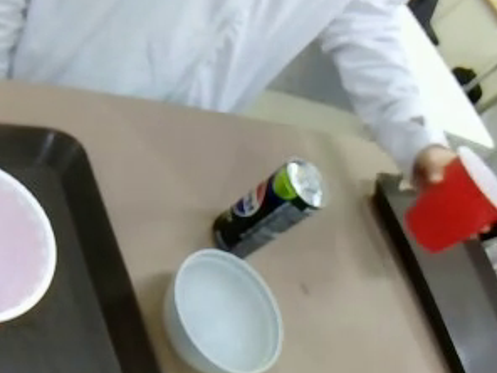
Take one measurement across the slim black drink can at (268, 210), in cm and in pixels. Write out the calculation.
Physical span ≈ 4.7 cm
Edge pixels: (255, 190), (283, 232)
Span in pixels = √((283 - 255)² + (232 - 190)²) = 50 px
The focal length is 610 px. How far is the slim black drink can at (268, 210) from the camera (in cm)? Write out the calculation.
Depth = focal length × physical span / span in pixels = 610 × 4.7 / 50 = 57.3 cm
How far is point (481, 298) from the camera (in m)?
0.971
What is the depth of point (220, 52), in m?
0.658
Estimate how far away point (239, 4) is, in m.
0.603
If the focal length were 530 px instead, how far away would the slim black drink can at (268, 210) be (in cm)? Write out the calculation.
Depth = focal length × physical span / span in pixels = 530 × 4.7 / 50 = 49.8 cm
